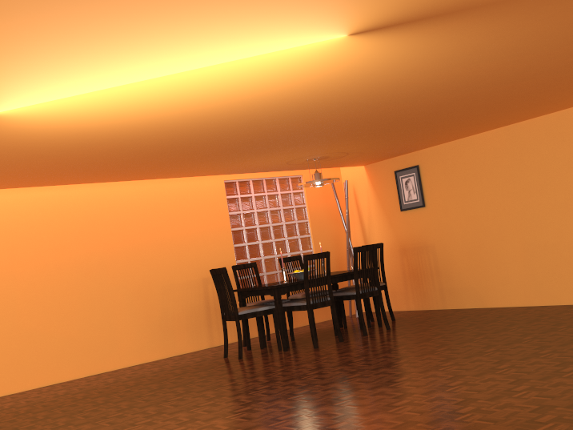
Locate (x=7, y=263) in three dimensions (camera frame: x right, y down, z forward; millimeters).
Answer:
(-2439, 428, 6225)

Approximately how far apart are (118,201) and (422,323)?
3126 mm

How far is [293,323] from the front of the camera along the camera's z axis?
7.92 metres

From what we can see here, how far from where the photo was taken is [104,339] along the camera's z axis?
21.8 ft

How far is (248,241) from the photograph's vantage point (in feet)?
25.4

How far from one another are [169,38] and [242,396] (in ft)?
8.05

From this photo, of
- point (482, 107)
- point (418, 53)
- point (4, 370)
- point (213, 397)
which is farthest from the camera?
point (4, 370)

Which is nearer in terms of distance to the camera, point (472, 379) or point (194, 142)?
point (472, 379)

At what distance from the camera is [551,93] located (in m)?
5.27

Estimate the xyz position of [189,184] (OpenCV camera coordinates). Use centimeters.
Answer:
(-101, -32, 739)

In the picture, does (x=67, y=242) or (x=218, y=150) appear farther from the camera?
(x=67, y=242)

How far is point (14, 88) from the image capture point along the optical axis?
3085 millimetres

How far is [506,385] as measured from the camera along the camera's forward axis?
141 inches

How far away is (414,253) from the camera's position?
779 cm

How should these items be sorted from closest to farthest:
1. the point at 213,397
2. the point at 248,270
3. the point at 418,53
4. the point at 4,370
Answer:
the point at 418,53
the point at 213,397
the point at 4,370
the point at 248,270

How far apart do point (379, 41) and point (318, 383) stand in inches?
87.6

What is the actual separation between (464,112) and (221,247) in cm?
308

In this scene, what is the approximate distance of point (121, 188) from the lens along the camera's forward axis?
6940 millimetres

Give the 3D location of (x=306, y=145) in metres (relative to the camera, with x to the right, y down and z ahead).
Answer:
(0.17, -0.59, 6.01)

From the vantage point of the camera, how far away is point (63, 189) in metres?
6.61

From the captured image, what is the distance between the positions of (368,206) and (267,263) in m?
1.41

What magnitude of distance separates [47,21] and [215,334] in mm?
5303

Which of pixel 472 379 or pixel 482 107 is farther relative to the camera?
pixel 482 107
